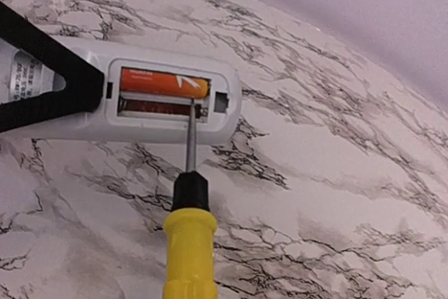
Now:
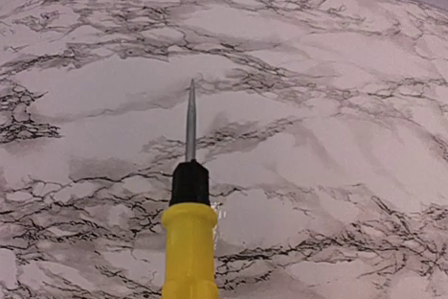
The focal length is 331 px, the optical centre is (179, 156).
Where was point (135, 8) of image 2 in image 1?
[333, 85]
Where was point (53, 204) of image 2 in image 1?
[283, 256]
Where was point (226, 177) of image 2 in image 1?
[406, 273]
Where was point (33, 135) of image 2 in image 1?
[259, 175]
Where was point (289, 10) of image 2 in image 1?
[437, 143]
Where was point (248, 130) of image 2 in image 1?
[418, 239]
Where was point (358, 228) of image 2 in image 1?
out of view
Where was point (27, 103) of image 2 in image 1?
[247, 135]
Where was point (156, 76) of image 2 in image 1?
[360, 164]
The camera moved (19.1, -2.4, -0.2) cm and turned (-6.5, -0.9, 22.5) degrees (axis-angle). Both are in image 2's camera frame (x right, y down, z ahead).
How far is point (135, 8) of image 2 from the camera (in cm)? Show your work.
Same point in image 1: (333, 85)
Lens distortion: too large to triangulate
Depth ≈ 35.5 cm
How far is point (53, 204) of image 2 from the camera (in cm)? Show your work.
Same point in image 1: (283, 256)
Lens distortion: too large to triangulate
Depth ≈ 23.2 cm
